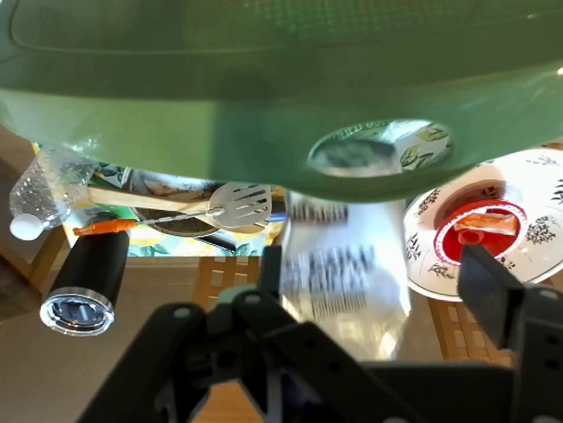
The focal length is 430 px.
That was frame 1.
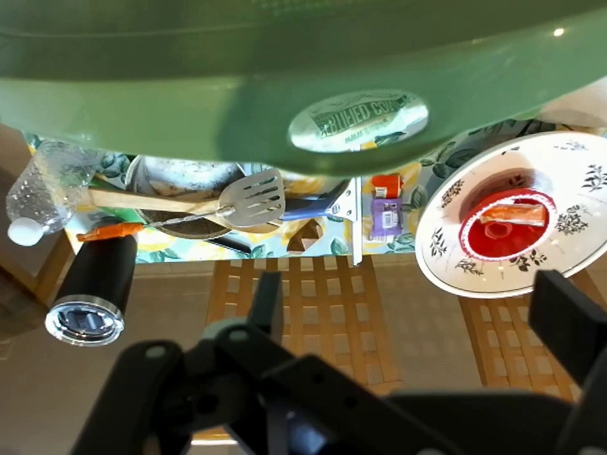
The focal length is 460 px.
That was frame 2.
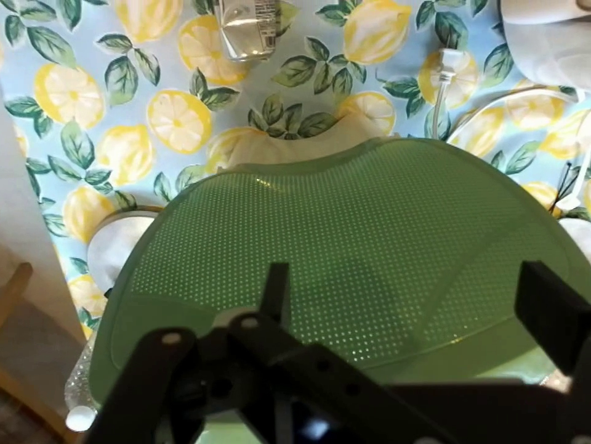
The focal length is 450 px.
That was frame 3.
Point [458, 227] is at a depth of 0.25 meters.
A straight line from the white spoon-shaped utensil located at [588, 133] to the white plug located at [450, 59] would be 0.23 meters long.
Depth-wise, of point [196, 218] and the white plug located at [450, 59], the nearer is point [196, 218].
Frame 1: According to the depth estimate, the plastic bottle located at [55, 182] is 0.51 meters from the camera.
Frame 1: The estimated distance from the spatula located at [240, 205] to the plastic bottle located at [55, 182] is 0.23 meters.
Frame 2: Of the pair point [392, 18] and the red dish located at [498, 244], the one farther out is the red dish located at [498, 244].
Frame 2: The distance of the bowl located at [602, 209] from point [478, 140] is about 0.24 meters.
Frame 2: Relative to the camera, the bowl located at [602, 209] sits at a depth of 0.70 meters.
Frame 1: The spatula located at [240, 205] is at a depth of 0.61 meters.
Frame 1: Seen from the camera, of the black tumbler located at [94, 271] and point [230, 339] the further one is the black tumbler located at [94, 271].
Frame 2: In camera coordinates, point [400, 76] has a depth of 0.13 meters.
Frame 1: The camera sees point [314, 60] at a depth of 0.12 meters.
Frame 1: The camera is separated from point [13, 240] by 1.66 meters.
